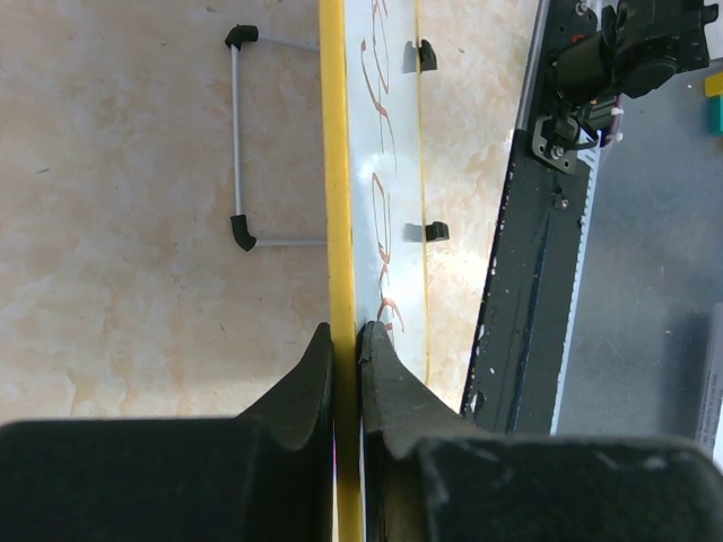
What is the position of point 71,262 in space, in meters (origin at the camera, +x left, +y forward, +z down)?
(0.173, 0.286, -0.005)

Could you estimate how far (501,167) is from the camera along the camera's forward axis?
1.585ft

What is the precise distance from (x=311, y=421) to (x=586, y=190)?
54.8 cm

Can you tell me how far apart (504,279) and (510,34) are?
9.85 inches

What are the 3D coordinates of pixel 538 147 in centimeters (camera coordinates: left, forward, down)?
(-18.0, 49.9, -12.6)

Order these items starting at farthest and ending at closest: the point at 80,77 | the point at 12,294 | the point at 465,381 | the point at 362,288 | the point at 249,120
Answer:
1. the point at 465,381
2. the point at 249,120
3. the point at 80,77
4. the point at 12,294
5. the point at 362,288

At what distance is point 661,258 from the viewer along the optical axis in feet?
2.035

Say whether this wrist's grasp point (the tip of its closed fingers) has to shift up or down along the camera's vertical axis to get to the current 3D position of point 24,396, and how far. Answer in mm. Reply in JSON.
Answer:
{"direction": "down", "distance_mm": 53}

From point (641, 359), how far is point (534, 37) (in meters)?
0.392

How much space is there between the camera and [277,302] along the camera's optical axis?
1.161 ft

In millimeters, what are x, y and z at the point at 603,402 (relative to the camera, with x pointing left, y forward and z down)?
(-270, 547, 147)

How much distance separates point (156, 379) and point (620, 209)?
533mm

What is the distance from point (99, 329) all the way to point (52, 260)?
0.160ft

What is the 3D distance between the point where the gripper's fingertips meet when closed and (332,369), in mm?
48

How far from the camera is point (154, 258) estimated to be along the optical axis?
1.020ft

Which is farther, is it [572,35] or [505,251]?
[572,35]

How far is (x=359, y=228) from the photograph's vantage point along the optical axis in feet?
0.427

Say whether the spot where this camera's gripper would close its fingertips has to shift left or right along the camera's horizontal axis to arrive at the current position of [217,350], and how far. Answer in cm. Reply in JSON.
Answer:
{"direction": "left", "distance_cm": 9.5}

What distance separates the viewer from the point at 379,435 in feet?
0.228

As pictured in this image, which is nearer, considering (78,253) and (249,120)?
(78,253)

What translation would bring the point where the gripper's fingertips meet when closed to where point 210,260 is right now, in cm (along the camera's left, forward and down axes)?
(10.0, 18.1, -2.7)

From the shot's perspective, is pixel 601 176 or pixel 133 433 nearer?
pixel 133 433

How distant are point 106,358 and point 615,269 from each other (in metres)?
0.528

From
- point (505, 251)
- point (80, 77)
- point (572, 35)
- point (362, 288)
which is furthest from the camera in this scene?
point (572, 35)

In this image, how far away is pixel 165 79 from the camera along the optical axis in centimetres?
31.8

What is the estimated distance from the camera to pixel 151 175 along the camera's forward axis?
12.26 inches

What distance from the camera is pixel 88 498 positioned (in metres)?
0.030
